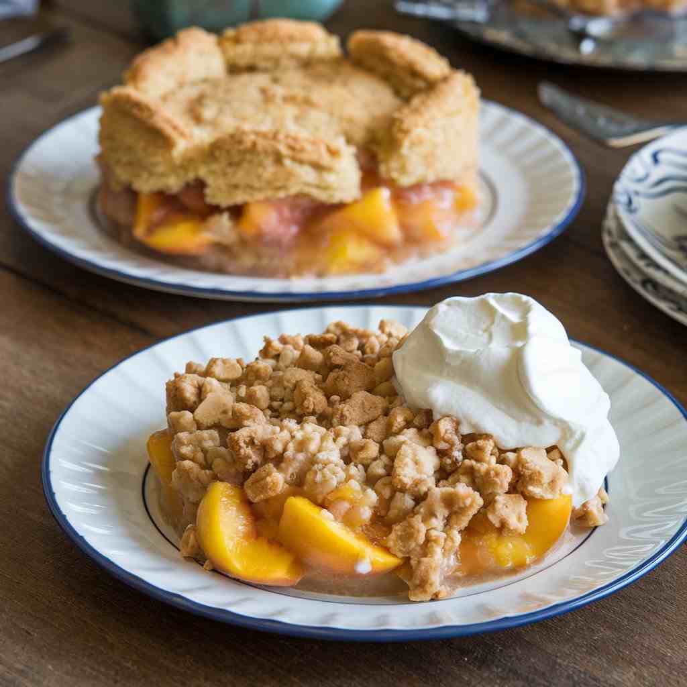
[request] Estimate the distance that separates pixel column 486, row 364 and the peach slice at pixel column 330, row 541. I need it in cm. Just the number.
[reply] 7.3
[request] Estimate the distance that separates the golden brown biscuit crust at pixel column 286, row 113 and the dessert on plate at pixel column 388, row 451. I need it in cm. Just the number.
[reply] 24.5
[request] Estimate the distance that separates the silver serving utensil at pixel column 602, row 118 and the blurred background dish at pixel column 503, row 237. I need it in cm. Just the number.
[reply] 13.4
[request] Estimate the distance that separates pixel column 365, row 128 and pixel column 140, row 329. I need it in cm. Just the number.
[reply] 13.3
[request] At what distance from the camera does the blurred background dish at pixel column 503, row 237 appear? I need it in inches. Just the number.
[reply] 28.0
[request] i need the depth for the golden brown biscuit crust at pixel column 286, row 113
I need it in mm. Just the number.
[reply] 717
